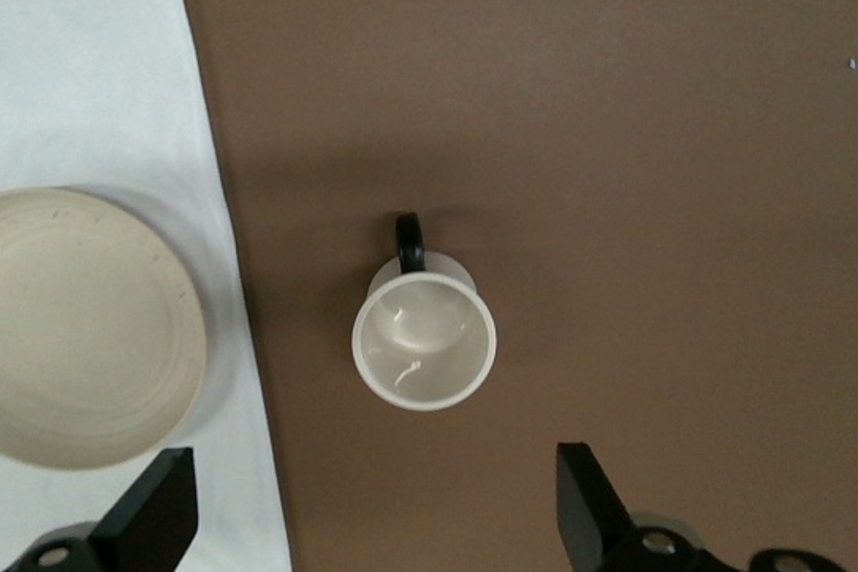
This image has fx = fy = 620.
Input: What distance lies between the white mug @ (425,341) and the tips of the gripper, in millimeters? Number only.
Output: 328
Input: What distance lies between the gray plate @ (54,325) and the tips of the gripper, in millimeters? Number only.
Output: 429
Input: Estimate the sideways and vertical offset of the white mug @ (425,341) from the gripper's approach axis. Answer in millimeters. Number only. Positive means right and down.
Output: 20, 65
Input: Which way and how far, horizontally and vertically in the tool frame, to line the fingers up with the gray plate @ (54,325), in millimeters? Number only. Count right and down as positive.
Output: -277, 53
